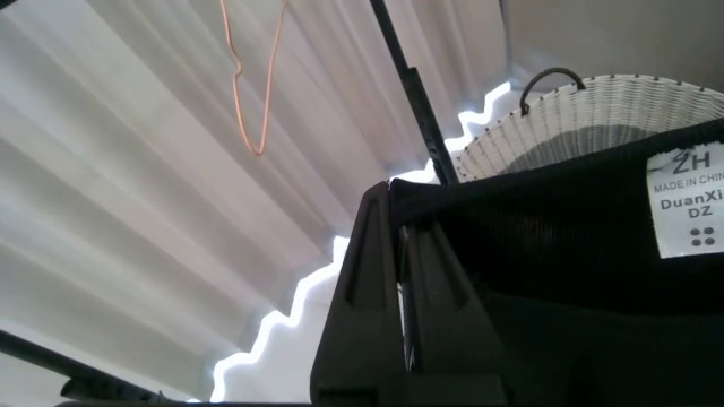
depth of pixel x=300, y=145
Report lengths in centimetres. 122.5 centimetres.
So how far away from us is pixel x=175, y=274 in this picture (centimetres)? 115.3 centimetres.
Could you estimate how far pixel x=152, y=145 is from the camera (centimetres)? 98.6 centimetres.
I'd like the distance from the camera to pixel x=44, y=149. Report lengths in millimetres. 852 millimetres.
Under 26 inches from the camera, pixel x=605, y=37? No.
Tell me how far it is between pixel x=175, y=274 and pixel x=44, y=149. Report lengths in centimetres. 48.5 centimetres.
